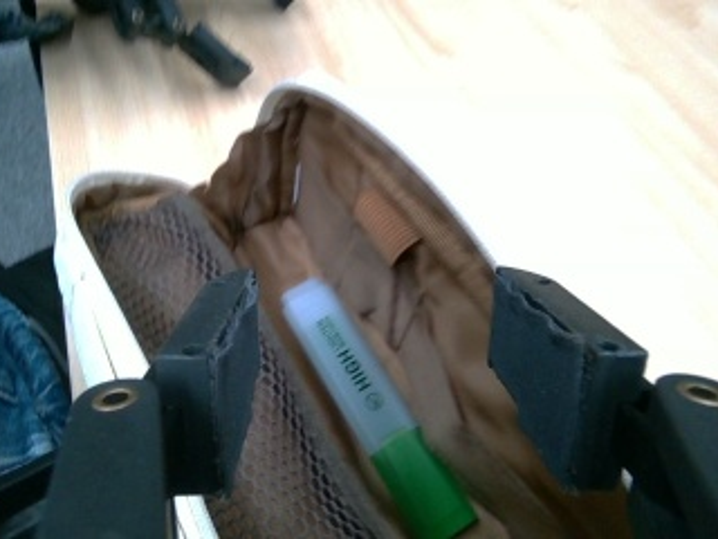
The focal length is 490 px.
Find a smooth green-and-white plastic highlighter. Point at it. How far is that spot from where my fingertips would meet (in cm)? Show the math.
Where the fingertips would meet: pixel (372, 297), depth ≈ 11.2 cm
Smooth green-and-white plastic highlighter: pixel (431, 499), depth ≈ 18.0 cm
Ahead = object depth - fingertip depth = 18.0 - 11.2 = 6.8 cm
Right of the fingertips ≈ 2.8 cm
Down from the fingertips ≈ 7.9 cm
Total distance = √(ahead² + right² + down²) = √(6.8² + 2.8² + 7.9²) = 10.8 cm
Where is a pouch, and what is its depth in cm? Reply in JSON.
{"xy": [319, 205], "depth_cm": 20.7}
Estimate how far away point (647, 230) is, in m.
0.251
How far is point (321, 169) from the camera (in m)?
0.193
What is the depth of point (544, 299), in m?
0.085
